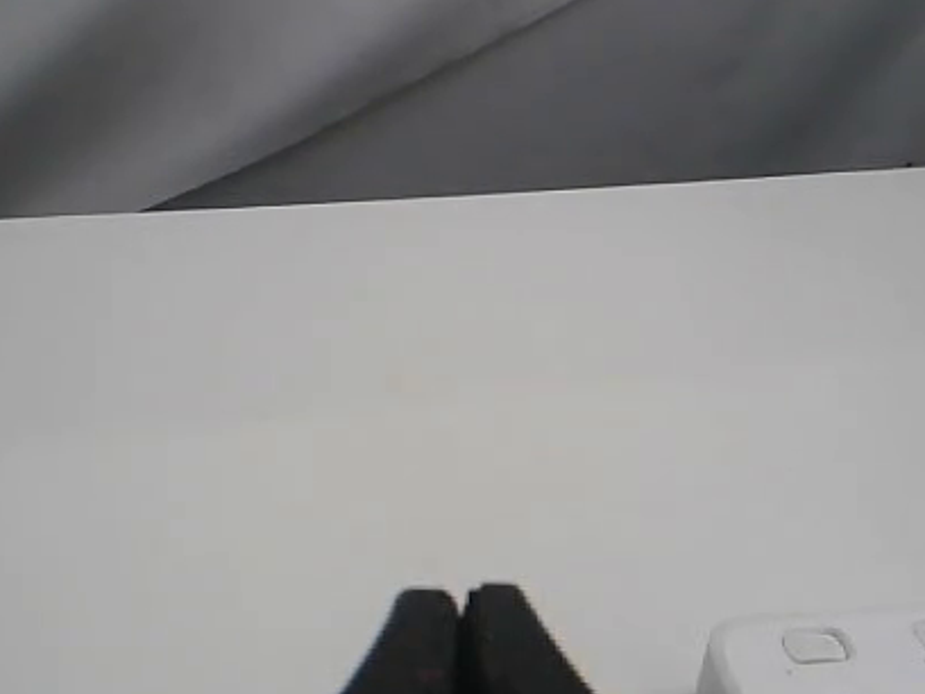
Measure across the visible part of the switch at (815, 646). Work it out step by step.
Actual size ≈ 1.8 cm
Edges: (785, 646), (849, 646)
Size in pixels = 849 - 785 = 64 px
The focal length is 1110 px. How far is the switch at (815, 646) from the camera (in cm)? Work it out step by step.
Distance = focal length * actual size / size in pixels = 1110 * 1.8 / 64 = 31.2 cm
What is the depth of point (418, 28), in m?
0.855
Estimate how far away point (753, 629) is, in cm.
32.4
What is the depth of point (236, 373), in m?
0.506
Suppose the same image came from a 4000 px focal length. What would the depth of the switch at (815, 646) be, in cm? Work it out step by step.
Distance = focal length * actual size / size in pixels = 4000 * 1.8 / 64 = 112.5 cm
